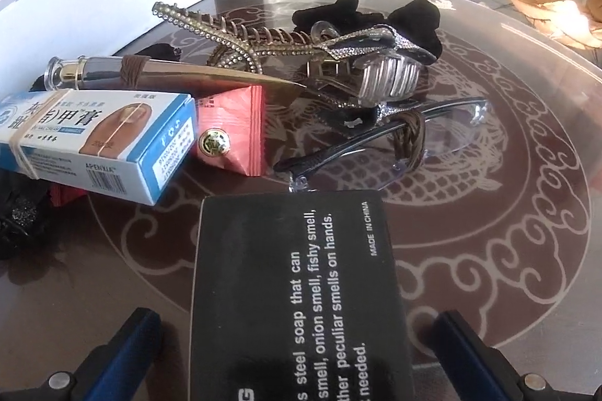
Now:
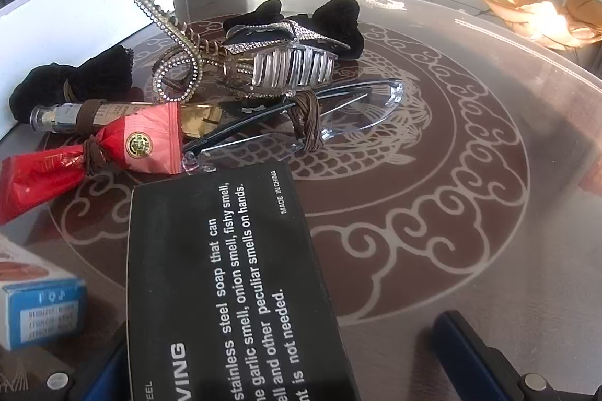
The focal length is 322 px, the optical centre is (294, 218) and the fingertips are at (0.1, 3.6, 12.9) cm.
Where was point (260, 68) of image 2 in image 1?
[367, 78]
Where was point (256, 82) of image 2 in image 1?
[360, 94]
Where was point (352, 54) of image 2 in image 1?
[427, 61]
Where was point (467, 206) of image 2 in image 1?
[548, 236]
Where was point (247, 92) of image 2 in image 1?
[340, 100]
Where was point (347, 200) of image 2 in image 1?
[450, 229]
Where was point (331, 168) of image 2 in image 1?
[431, 192]
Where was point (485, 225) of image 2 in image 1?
[562, 255]
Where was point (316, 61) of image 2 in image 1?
[407, 71]
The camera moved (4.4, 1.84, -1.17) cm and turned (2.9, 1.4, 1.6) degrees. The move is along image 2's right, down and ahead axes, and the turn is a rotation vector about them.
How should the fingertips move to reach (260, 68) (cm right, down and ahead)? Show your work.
In image 1: (367, 78)
Lens distortion: too large to triangulate
Depth by eye ~ 14.7 cm
Right of the camera ~ -1.7 cm
Down from the camera ~ -7.5 cm
From the fingertips = (right, down, depth) - fingertips = (-1.7, -7.5, 14.7) - (0.1, 3.6, 12.9) = (-1.8, -11.1, 1.8) cm
Would the fingertips close on that exact spot? no
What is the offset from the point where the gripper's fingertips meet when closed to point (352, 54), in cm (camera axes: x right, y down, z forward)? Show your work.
In image 1: (427, 61)
Lens distortion: too large to triangulate
Depth by eye ~ 21.6 cm
Right of the camera ~ 4.4 cm
Down from the camera ~ -12.4 cm
From the fingertips = (right, down, depth) - fingertips = (4.4, -12.4, 21.6) - (0.1, 3.6, 12.9) = (4.3, -16.0, 8.7) cm
Would the fingertips close on that exact spot? no
